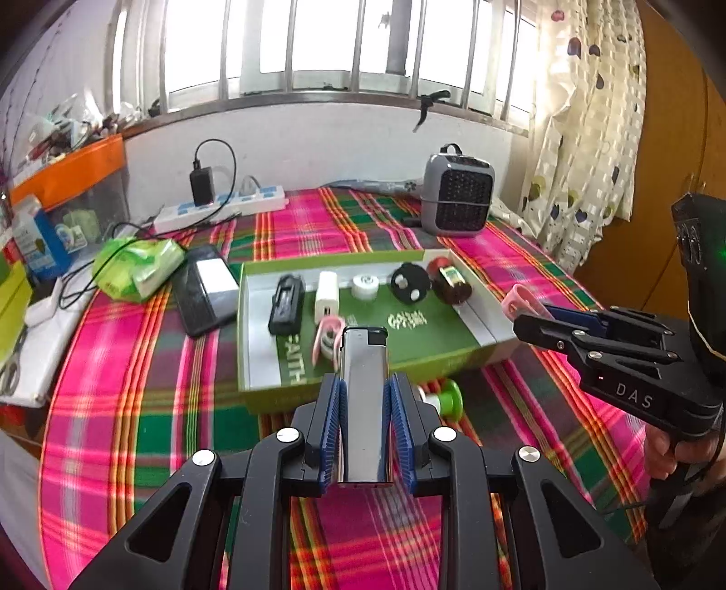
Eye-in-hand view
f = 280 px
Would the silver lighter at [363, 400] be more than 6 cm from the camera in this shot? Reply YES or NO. YES
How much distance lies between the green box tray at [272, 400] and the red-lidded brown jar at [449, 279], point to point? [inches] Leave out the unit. 8.4
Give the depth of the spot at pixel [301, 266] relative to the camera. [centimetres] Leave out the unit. 27.9
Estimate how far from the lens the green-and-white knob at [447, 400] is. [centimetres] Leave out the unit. 18.6
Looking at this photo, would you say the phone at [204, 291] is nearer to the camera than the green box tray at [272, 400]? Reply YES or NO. NO
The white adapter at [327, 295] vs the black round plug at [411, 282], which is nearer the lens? white adapter
